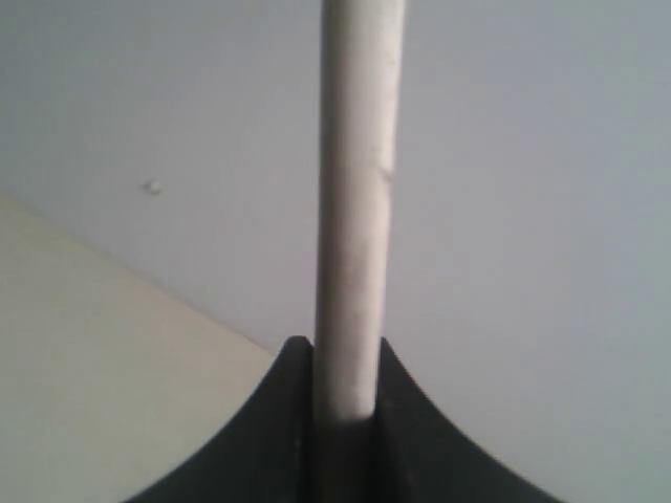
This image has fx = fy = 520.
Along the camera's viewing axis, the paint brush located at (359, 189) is 7.4 cm out.
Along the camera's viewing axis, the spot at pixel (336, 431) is 8.6 cm out.
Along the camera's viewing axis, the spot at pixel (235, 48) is 54.3 cm out.
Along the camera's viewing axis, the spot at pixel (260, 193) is 58.7 cm out.
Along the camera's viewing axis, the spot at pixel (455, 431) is 7.9 cm out.
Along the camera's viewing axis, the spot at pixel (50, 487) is 43.1 cm out.
